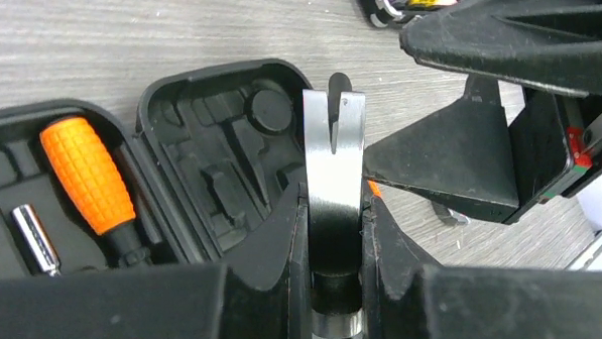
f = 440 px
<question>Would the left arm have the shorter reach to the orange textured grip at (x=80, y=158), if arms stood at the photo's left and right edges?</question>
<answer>yes</answer>
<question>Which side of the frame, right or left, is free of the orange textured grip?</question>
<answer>right</answer>
